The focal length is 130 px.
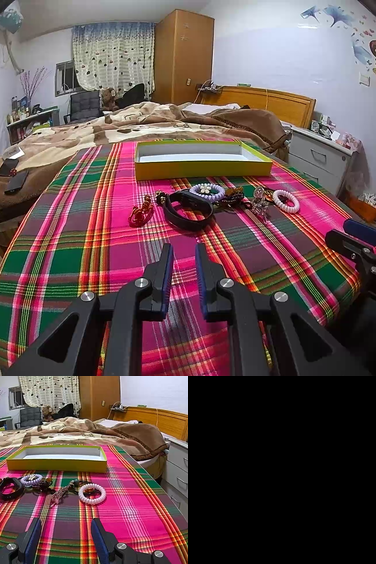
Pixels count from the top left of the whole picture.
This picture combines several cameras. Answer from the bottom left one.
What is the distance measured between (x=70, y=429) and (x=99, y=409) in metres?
1.106

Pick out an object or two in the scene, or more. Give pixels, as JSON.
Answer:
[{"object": "white spiral coil hair tie", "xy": [92, 493]}]

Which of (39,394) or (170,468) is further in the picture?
(39,394)

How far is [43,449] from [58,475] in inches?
7.71

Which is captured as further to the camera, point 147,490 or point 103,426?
point 103,426

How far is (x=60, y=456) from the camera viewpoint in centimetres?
44.0

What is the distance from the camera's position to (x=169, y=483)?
87.4 centimetres

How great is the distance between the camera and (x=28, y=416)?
7.554 feet

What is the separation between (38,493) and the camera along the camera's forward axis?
23.5cm

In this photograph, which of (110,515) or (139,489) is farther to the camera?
(139,489)

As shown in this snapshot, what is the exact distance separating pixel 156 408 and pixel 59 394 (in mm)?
2022

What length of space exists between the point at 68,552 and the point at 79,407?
9.486 feet

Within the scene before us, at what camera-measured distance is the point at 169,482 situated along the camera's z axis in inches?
33.82

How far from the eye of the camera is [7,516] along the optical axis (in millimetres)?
166

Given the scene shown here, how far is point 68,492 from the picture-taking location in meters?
0.251

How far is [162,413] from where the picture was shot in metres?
1.243

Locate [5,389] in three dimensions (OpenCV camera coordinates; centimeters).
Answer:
(-174.4, -189.5, 196.3)

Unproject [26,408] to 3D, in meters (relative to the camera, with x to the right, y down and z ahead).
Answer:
(-1.349, -1.399, 2.315)
